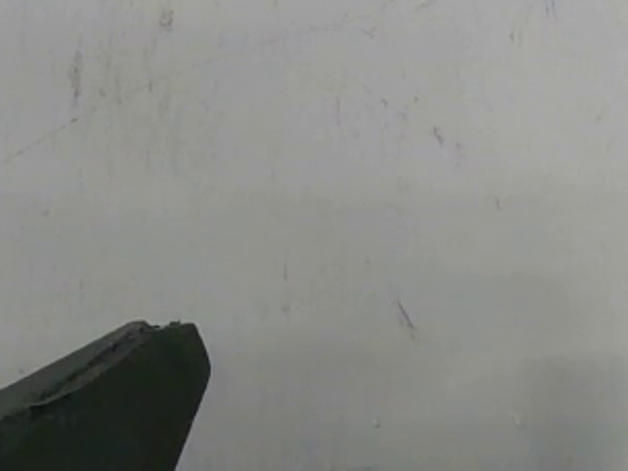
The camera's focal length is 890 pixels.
[request] Depth of the spot at x=185, y=127 from the viewer, in cm?
[reply] 22.5
[request] Depth of the spot at x=50, y=189 from the viewer, in cm?
[reply] 22.4
[request] Depth of the spot at x=80, y=160 from the viewer, in cm?
[reply] 22.6
[request] Depth of the spot at x=575, y=390 from the viewer, in cm?
[reply] 19.2
[request] Depth of the spot at x=64, y=97 from the viewer, in cm?
[reply] 23.1
[request] Depth of the spot at x=573, y=326 from the viewer, in cm?
[reply] 19.7
[request] Tell me how far into the scene the spot at x=13, y=127 sits, measured from the camera. (in cm)
[reply] 23.1
